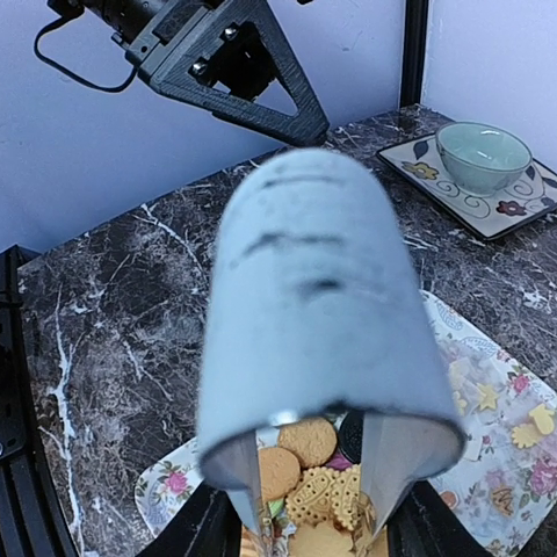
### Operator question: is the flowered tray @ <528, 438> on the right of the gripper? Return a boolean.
true

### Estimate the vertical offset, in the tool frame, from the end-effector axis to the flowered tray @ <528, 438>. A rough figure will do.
Move the gripper 13 centimetres down.

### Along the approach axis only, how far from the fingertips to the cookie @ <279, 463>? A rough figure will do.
About 11 centimetres.

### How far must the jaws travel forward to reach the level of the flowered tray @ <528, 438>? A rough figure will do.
About 12 centimetres along the axis.

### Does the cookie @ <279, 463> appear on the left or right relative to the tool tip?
Going by the photo, left.

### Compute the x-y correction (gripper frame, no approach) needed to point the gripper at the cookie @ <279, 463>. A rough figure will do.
You'd move 2 centimetres left and 13 centimetres down.

